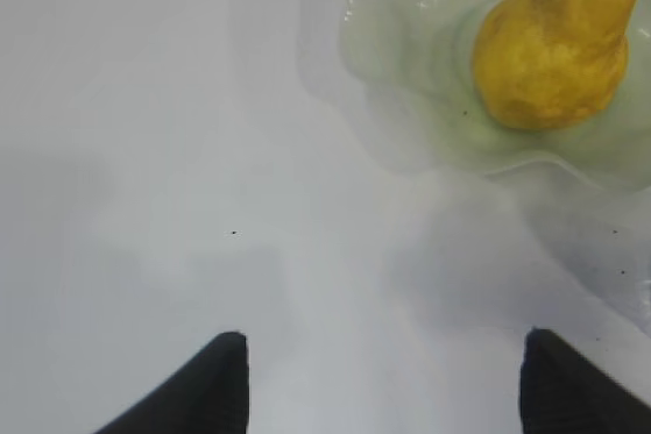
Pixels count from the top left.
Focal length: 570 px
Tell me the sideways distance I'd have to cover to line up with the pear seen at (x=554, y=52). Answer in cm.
Something like 7.9 centimetres to the right.

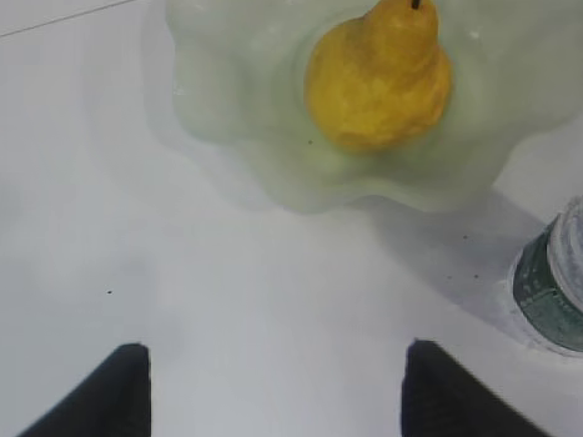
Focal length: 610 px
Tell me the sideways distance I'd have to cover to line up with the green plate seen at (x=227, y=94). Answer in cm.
Something like 2.4 centimetres to the left.

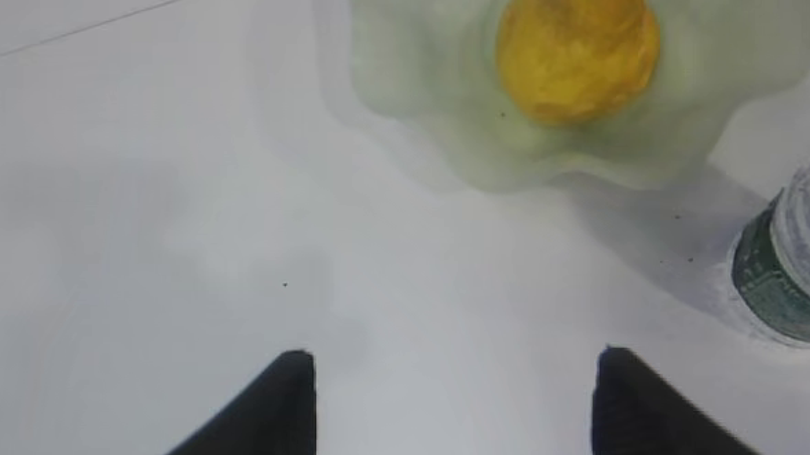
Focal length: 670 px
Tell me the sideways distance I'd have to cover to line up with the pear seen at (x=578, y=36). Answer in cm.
Something like 5.4 centimetres to the right.

